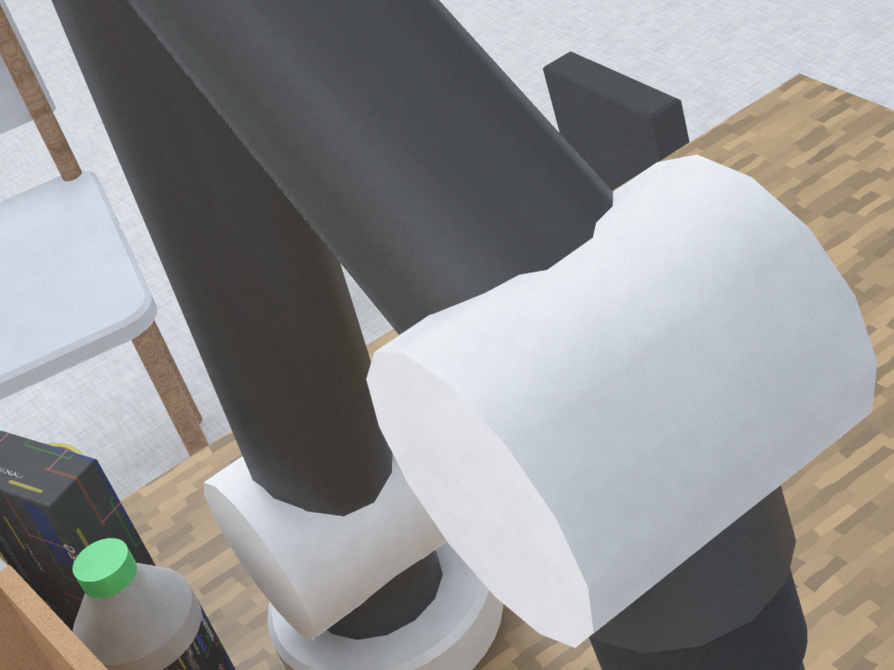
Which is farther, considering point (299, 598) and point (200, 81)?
point (299, 598)

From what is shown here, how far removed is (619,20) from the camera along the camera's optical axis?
3023 millimetres

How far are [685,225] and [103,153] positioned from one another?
285.8 cm

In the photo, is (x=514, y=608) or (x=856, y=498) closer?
(x=514, y=608)

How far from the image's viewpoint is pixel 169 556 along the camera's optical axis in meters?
1.011

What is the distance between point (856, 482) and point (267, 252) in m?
0.405

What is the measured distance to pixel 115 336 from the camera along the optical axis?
1.806 meters

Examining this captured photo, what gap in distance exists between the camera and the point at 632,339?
0.417 metres

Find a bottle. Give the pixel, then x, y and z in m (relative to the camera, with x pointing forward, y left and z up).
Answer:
[142,614], at (0.808, 0.158, -0.145)

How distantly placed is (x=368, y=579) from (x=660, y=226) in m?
0.422

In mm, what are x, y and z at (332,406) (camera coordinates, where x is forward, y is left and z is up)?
(751, 55, -34)

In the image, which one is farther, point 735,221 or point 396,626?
point 396,626

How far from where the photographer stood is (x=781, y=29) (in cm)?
283.3

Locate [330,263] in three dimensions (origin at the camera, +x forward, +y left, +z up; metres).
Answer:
(0.716, 0.054, 0.033)

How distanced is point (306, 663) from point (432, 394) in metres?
0.471

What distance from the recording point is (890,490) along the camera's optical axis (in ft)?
2.922

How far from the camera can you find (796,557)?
871 mm

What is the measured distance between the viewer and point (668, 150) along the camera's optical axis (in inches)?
87.99
